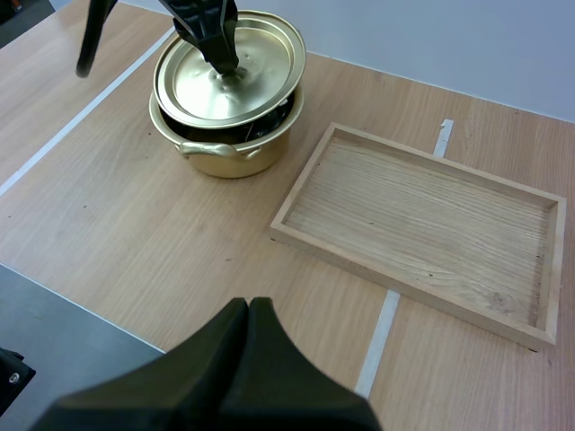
Q: Say the depth of the shallow wooden tray at (530,328).
A: 28.9 cm
Q: In this photo, does the gold pot at (225,153) lie less than 10 cm from the point the shot was taken from? Yes or no?
A: no
Q: How far back from the lens is the spot at (53,374)?
A: 29.7 cm
Q: How far does the camera sit from the spot at (450,134)?
A: 43.5 cm
Q: At what distance from the camera does the spot at (501,243) appear?
A: 34.7 cm
Q: Calculate the distance from the gold pot at (225,153) to the shallow wooden tray at (530,328).
A: 30.4 cm
Q: Distance, the spot at (360,69) to the spot at (53,374)?
A: 50.8 cm
